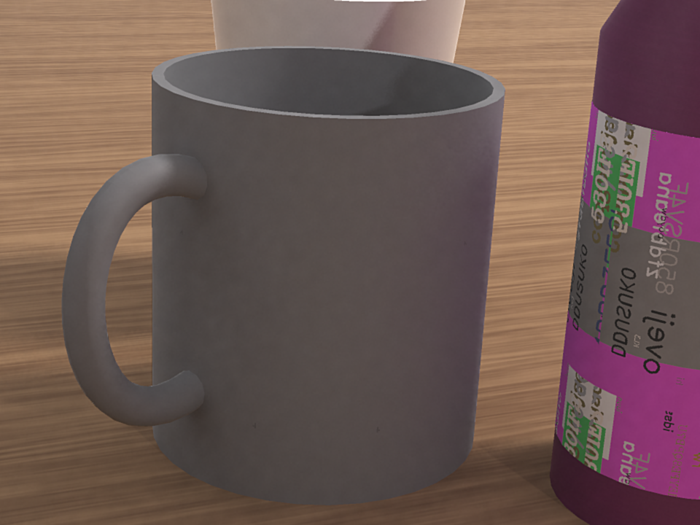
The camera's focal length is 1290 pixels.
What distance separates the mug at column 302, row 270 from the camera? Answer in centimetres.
About 30.2 cm

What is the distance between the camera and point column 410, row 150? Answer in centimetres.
About 29.7 cm

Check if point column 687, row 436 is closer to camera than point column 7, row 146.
Yes

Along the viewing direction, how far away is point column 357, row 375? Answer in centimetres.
About 31.2 cm

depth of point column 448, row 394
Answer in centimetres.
About 33.0 cm

